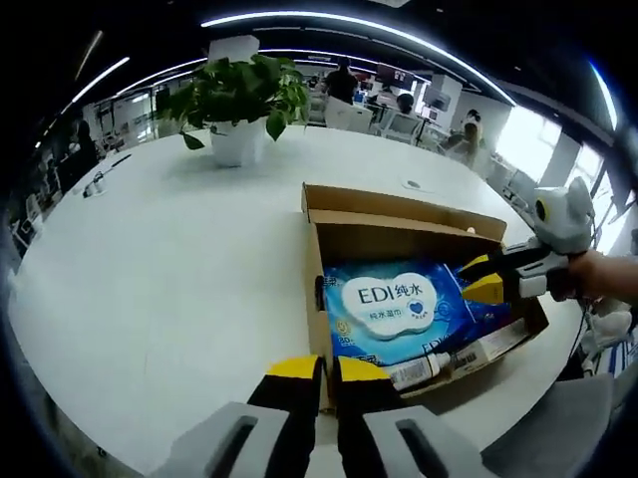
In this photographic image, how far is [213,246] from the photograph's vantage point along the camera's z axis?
10.75 inches

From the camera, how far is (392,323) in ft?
0.625

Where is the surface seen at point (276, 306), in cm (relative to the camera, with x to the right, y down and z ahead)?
(-5.9, 5.2, 22.8)

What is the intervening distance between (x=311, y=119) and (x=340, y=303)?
3034 millimetres

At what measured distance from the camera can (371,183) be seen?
19.01 inches

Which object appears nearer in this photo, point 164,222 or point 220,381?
point 220,381

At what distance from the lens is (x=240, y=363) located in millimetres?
176

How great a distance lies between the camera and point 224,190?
1.232 feet

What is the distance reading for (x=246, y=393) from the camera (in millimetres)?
157

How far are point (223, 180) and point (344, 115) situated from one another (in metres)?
2.502

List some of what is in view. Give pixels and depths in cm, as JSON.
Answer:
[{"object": "box", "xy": [401, 214], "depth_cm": 36.3}]

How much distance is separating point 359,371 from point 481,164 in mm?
4554

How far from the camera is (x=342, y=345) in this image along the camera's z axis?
0.168 meters

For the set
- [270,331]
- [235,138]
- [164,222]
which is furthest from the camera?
[235,138]

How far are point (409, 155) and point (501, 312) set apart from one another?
0.786 meters

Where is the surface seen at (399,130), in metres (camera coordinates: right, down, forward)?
(0.873, -1.608, 2.150)

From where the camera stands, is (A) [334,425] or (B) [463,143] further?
(B) [463,143]

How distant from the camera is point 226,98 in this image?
0.278 meters
